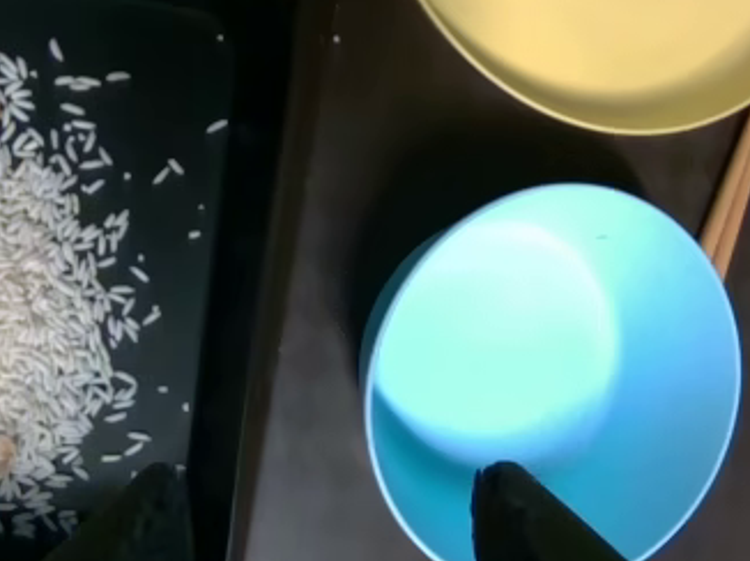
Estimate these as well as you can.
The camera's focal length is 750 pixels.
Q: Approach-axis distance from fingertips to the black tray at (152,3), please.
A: Estimated 16.0 cm.
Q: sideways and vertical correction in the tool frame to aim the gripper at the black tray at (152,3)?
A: Move the gripper 5.1 cm to the left and 3.7 cm up.
